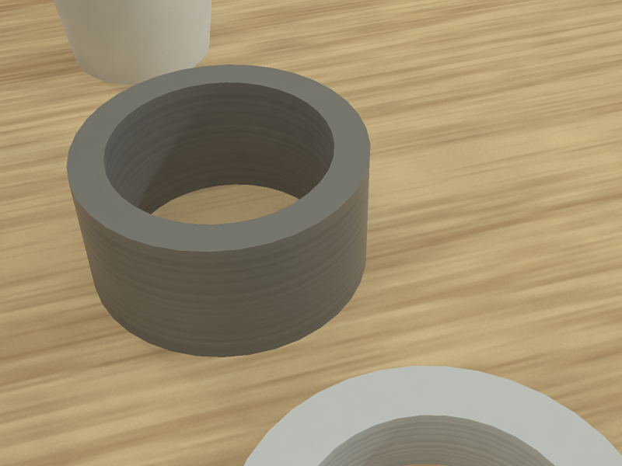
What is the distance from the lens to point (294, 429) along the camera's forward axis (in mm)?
252

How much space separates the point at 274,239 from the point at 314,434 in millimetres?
58

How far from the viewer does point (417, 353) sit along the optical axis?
301mm

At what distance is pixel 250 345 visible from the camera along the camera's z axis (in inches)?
11.77

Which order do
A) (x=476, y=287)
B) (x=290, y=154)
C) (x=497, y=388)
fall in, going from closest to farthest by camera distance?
(x=497, y=388)
(x=476, y=287)
(x=290, y=154)

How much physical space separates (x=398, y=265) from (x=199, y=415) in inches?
3.64

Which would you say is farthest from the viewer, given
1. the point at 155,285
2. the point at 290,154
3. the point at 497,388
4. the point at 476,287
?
the point at 290,154

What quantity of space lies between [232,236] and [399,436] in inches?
2.96

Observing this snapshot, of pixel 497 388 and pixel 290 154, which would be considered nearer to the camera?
pixel 497 388

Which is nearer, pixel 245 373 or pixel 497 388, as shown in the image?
pixel 497 388

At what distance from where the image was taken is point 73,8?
0.393 metres

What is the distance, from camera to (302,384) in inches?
11.53

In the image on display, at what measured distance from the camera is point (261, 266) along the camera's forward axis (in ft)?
0.907

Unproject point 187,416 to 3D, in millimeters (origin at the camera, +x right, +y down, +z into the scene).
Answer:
(-38, 57, 284)

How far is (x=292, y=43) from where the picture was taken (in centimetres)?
44.3

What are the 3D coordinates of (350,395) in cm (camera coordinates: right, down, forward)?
(1.1, 4.6, 26.0)

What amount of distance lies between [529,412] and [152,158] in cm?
16.5

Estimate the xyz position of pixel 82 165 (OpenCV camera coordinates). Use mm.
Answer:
(-74, -22, 299)

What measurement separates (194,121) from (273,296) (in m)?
0.088

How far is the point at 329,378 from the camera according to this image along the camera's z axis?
0.294 metres

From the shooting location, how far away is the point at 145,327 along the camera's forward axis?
30.1cm

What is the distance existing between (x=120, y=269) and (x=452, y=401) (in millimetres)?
109

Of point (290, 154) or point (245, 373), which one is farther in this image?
point (290, 154)
